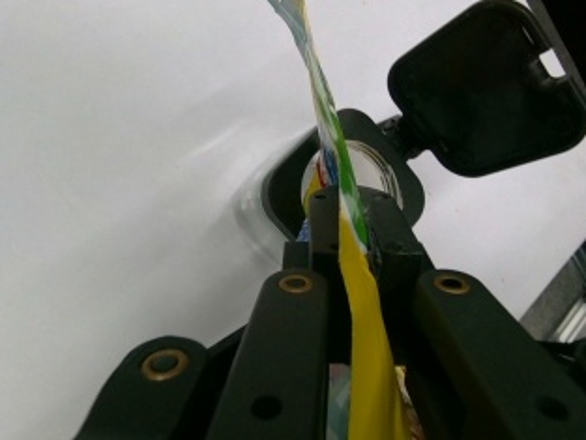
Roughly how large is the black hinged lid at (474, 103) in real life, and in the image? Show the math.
Real span ≈ 8.0 cm
Edges: (398, 149), (543, 63)
Span in pixels = √((543 − 398)² + (149 − 63)²) = 169 px
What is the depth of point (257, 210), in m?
0.27
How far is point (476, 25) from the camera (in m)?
0.16
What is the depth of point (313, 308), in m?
0.07
